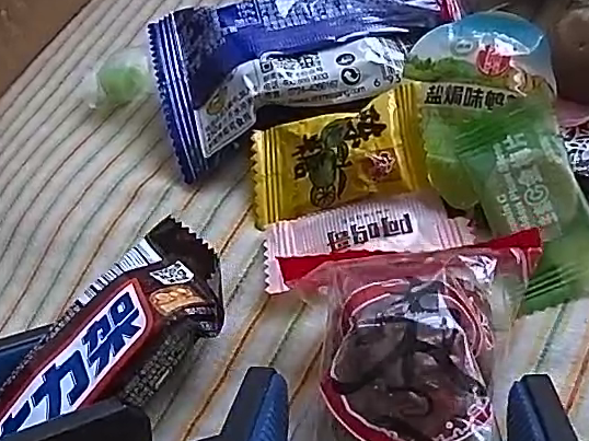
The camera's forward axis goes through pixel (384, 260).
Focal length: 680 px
Prompt: Where would the blue packet be in the camera's coordinate system (x forward, y left, z up)? Give x, y, z in inches.
Response: 7.2, 0.8, 1.9

Prompt: Report x, y, z in inches for the yellow candy, relative to the camera, with axes x forward, y left, z up.
Response: 6.5, 0.6, 0.5

